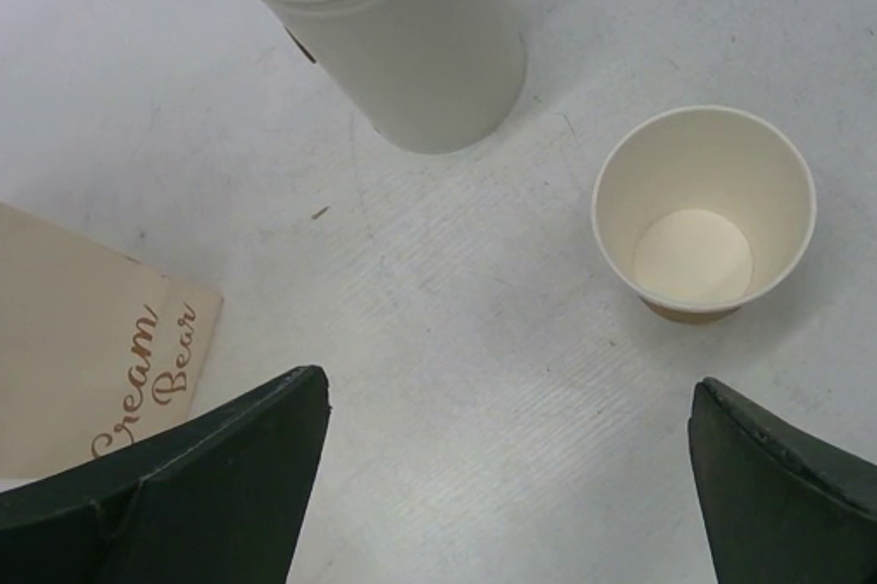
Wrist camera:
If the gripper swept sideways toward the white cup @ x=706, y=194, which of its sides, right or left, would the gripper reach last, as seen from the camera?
Right.

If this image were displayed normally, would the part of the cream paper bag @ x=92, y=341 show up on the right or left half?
Left.

